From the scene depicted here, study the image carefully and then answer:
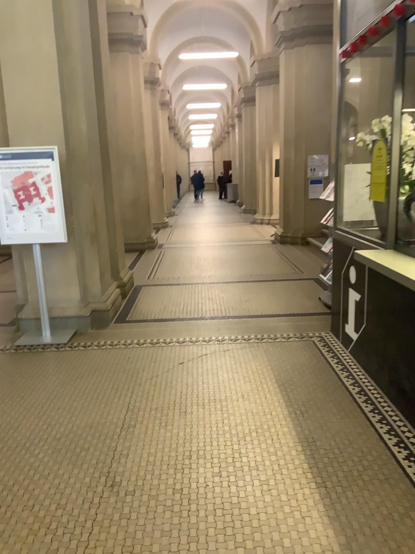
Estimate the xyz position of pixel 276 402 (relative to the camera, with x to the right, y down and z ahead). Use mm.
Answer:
(474, 888, 3113)

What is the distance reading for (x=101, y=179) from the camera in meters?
4.85

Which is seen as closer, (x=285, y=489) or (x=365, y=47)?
(x=285, y=489)

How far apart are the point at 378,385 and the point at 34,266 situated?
3173mm

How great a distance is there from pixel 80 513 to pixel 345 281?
106 inches

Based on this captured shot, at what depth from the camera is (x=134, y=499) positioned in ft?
7.25

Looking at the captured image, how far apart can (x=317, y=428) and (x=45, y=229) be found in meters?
2.95

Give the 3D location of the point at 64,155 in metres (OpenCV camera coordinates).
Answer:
(-1.39, -1.13, 4.52)

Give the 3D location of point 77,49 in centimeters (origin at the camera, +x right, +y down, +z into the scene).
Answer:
(-124, -213, 444)

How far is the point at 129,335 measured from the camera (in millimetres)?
4480

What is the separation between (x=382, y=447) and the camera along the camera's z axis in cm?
255

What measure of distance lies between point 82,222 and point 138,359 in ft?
5.42

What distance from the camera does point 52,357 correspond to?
4.05m

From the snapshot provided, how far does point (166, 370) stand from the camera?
3699mm

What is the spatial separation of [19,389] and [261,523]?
85.3 inches

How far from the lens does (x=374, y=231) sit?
12.2 feet

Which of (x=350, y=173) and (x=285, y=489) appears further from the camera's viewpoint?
(x=350, y=173)

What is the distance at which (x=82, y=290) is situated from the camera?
492 cm

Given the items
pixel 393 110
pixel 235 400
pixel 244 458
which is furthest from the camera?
pixel 235 400

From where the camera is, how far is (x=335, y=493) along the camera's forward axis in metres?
2.21

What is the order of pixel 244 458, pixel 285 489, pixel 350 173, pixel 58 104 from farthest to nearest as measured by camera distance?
pixel 58 104 → pixel 350 173 → pixel 244 458 → pixel 285 489

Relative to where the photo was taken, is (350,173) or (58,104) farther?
(58,104)

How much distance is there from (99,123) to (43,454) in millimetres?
3283
